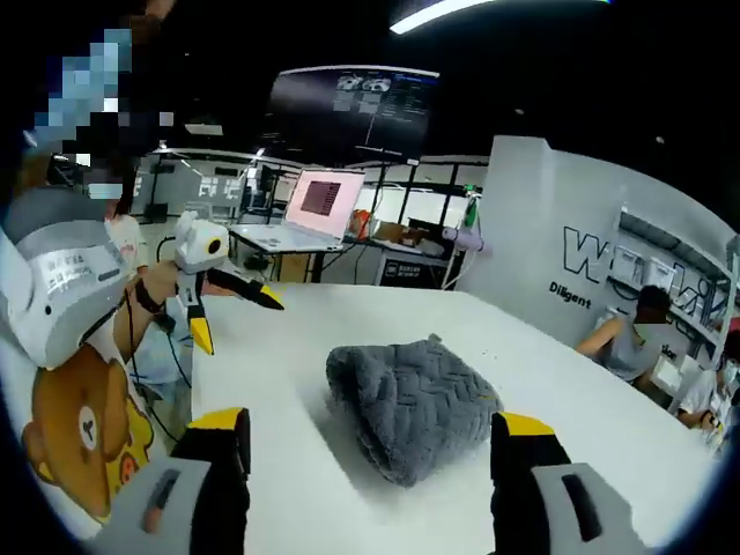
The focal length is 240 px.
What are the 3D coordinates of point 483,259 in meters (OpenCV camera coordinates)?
(1.407, -0.467, 2.853)

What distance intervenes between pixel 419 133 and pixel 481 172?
12.117ft

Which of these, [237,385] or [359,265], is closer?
[237,385]

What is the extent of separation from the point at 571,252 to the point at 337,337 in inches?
114.63

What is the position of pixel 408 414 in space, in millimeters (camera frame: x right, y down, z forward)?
(36, 120, 225)

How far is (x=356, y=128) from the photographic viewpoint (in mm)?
639

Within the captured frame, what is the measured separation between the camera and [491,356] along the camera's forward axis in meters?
0.568

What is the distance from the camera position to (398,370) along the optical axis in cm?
30.3

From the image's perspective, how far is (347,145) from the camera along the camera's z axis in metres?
0.670

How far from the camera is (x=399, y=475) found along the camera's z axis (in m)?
0.175

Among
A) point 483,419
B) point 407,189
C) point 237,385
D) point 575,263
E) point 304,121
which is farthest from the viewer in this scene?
point 407,189

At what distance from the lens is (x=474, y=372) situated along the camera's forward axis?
0.297 m

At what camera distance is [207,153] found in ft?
11.588

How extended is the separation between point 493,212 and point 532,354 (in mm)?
2631

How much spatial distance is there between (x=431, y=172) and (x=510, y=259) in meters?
2.692

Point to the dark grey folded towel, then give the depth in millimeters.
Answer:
[414, 405], 236 millimeters

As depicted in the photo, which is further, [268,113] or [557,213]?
[557,213]

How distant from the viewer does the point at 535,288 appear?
244.6cm
